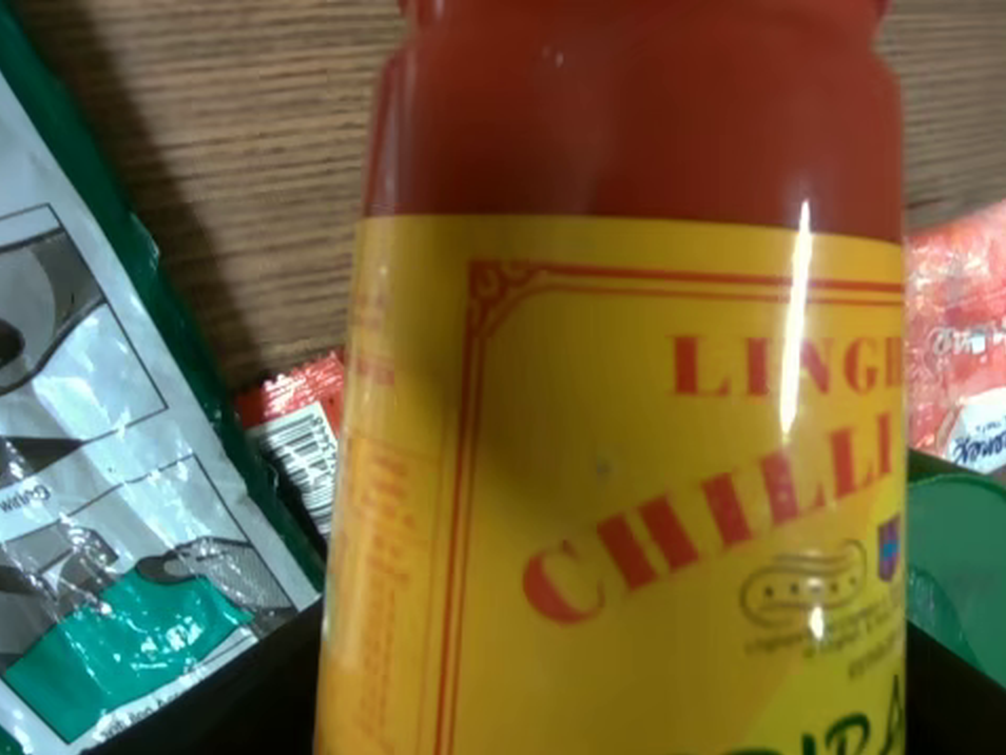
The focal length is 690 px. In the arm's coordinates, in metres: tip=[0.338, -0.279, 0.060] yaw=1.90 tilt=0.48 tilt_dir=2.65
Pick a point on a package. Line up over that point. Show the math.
Package: pixel (121, 562)
Going straight down, the gripper lands at: (483, 484)
Gap right in the picture ≈ -0.070 m
Gap up in the picture ≈ -0.005 m
Picture right, in the arm's axes = (cos(yaw), sin(yaw)) = (cos(1.90), sin(1.90)) = (-0.323, 0.946)
Picture up, in the arm's axes = (-sin(yaw), cos(yaw)) = (-0.946, -0.323)
Move = gap right × picture right + gap up × picture up = -0.070 × (-0.323, 0.946) + (-0.005) × (-0.946, -0.323) = (0.027, -0.065) m
Target = tip + move = (0.338, -0.279) + (0.027, -0.065) = (0.365, -0.344) m
Distance to move = √(0.027² + (-0.065)²) = 0.070 m
Lined up to begin with (within 0.02 m)? 0.070 ≥ 0.02, so no
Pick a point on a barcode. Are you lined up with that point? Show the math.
Barcode: pixel (294, 439)
Going straight down, the gripper lands at: (483, 484)
Gap right in the picture ≈ -0.041 m
Gap up in the picture ≈ 0.014 m
Picture right, in the arm's axes = (cos(yaw), sin(yaw)) = (cos(1.90), sin(1.90)) = (-0.323, 0.946)
Picture up, in the arm's axes = (-sin(yaw), cos(yaw)) = (-0.946, -0.323)
Move = gap right × picture right + gap up × picture up = -0.041 × (-0.323, 0.946) + 0.014 × (-0.946, -0.323) = (0.000, -0.043) m
Target = tip + move = (0.338, -0.279) + (0.000, -0.043) = (0.338, -0.322) m
Distance to move = √(0.000² + (-0.043)²) = 0.043 m
Lined up (within 0.02 m)? 0.043 ≥ 0.02, so no
